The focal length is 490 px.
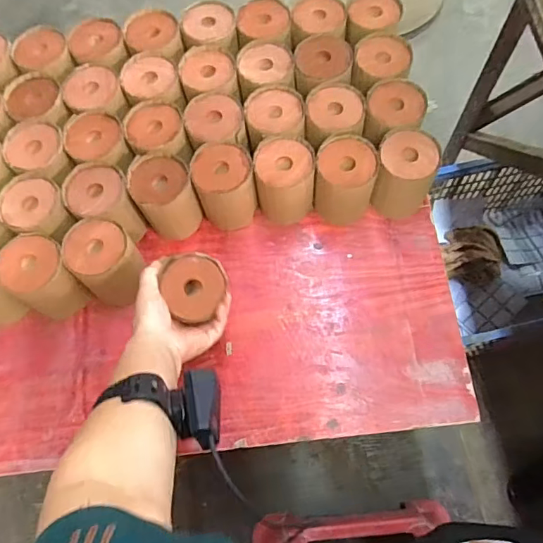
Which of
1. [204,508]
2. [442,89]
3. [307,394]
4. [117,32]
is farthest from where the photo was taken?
[442,89]

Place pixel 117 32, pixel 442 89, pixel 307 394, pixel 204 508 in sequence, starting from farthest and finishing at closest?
pixel 442 89 > pixel 204 508 > pixel 117 32 > pixel 307 394

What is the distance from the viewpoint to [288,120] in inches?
27.42

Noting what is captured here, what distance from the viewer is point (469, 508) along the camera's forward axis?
98.3cm

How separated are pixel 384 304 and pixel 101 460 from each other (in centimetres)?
46.7

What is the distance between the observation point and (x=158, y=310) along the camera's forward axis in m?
0.550

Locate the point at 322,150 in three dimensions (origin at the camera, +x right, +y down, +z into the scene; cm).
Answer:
(7.0, -16.6, 67.5)

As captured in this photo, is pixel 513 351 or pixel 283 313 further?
pixel 513 351

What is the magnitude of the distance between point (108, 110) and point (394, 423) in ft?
1.950

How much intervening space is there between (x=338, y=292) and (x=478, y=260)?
1.519ft

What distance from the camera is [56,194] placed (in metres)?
0.674

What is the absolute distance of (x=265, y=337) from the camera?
69.4 centimetres

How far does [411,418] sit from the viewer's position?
639 mm

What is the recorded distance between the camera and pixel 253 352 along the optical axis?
69.1 centimetres

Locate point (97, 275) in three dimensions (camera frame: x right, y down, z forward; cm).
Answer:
(-22.2, 0.6, 63.1)

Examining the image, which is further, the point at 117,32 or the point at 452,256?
the point at 452,256

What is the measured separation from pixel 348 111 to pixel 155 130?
274mm

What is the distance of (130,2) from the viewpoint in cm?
154.0

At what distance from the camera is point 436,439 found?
1.021 meters

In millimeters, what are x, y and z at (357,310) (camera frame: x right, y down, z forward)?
(125, 58, 706)

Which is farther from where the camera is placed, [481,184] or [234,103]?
[481,184]

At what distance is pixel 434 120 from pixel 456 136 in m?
0.557

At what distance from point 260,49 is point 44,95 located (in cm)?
32.2
